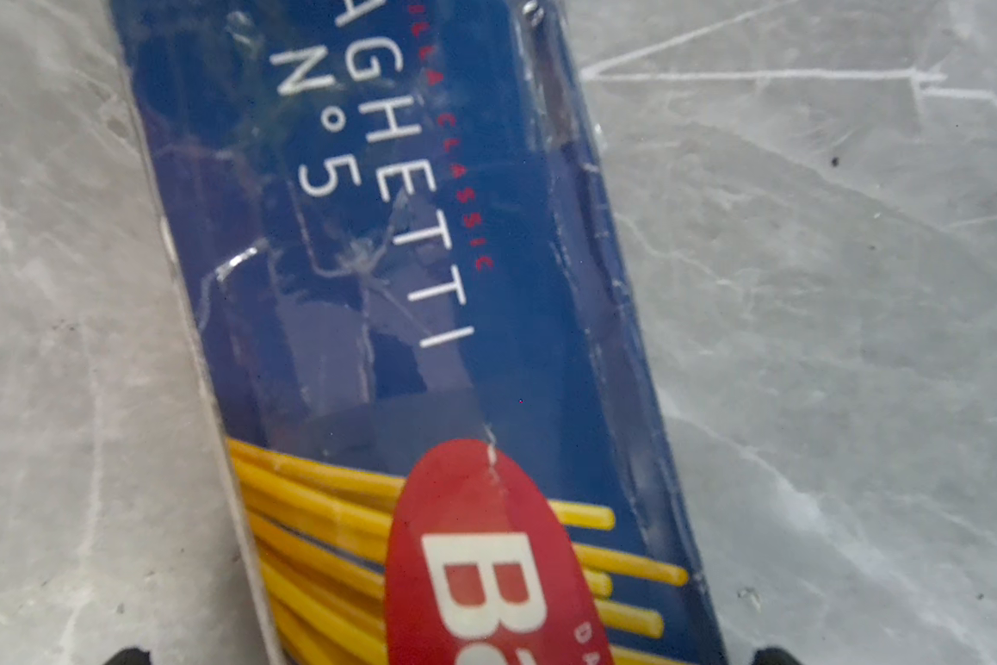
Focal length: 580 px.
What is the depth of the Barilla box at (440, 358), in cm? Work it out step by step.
True size ≈ 6.6 cm
Opposite edges: (219, 413), (633, 311)
Size in pixels = sqrt((633 - 219)^2 + (413 - 311)^2) = 426 px
Depth = focal length * true size / size in pixels = 580 * 6.6 / 426 = 9.0 cm
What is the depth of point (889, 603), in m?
0.133
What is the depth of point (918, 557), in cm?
13.4
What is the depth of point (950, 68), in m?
0.138
